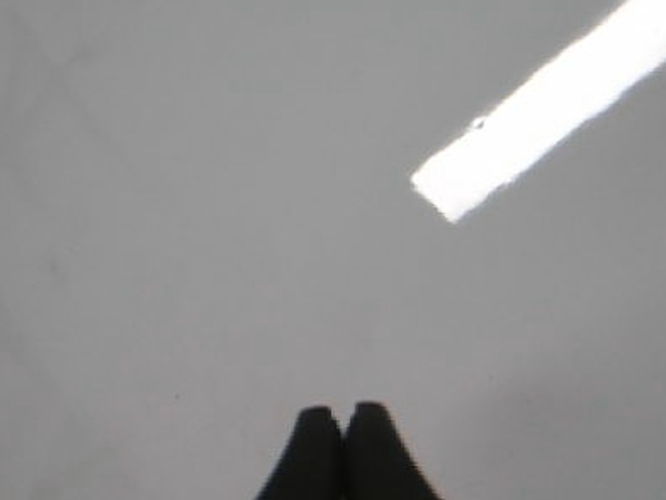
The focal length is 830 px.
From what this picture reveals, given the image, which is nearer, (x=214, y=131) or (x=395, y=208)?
(x=395, y=208)

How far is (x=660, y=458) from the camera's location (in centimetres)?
18.6

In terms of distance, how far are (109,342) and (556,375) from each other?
0.151 meters

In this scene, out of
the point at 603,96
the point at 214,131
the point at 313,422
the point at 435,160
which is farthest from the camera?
the point at 214,131

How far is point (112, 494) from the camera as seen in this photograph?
26.5cm

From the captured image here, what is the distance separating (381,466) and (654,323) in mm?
121

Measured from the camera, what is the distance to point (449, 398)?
21.5cm

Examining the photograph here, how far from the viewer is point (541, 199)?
0.700 ft

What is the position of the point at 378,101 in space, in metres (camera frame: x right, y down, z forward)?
(0.013, -0.044, 0.245)

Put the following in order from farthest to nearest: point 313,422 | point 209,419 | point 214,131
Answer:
point 214,131
point 209,419
point 313,422

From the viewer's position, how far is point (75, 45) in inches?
12.63

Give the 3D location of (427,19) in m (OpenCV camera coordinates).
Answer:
(0.027, -0.067, 0.241)

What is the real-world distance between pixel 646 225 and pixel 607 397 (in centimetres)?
4.2

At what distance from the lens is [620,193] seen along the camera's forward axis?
203 millimetres

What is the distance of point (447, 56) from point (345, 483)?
0.168 metres

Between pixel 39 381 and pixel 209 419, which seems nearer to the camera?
pixel 209 419

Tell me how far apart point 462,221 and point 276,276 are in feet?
0.200

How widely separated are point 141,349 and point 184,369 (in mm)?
20

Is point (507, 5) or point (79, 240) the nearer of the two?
point (507, 5)

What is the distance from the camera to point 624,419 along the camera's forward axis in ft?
0.630

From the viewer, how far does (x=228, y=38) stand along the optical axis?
0.280 metres

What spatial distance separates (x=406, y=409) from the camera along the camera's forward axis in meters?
0.220

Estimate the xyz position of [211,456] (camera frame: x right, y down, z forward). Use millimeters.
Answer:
(-36, 61, 249)
